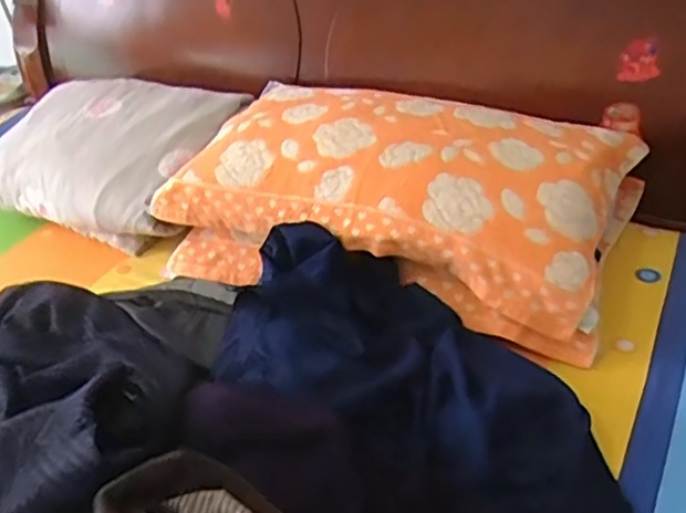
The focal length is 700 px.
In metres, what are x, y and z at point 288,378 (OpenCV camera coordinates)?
(-0.068, 0.152, 0.867)

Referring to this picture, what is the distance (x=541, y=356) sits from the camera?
971mm

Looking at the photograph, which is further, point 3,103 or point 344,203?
point 3,103

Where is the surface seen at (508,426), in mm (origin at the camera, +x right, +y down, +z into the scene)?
(197, 202, 827)

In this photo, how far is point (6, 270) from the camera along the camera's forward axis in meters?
1.277

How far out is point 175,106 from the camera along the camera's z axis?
1364mm

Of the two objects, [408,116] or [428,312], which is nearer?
[428,312]

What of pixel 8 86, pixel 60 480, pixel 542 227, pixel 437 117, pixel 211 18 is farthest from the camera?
pixel 8 86

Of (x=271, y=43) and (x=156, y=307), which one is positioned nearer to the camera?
(x=156, y=307)

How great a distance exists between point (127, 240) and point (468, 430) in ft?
2.420

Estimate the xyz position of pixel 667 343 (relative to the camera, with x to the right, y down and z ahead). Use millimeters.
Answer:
(477, 128, 1022)

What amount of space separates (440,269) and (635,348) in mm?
299

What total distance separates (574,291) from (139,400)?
563 millimetres

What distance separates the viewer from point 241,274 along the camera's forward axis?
117.0 centimetres

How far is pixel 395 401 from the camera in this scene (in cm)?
86.8

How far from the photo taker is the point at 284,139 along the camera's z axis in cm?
110.0

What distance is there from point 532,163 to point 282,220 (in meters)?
0.380

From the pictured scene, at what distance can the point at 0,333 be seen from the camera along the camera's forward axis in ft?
3.233

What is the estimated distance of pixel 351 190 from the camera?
3.324 ft

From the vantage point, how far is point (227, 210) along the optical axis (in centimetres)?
111.2

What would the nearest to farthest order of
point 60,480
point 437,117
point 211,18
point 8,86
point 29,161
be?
1. point 60,480
2. point 437,117
3. point 29,161
4. point 211,18
5. point 8,86

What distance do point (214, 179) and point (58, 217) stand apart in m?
0.377

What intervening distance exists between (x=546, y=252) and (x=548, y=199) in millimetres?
76
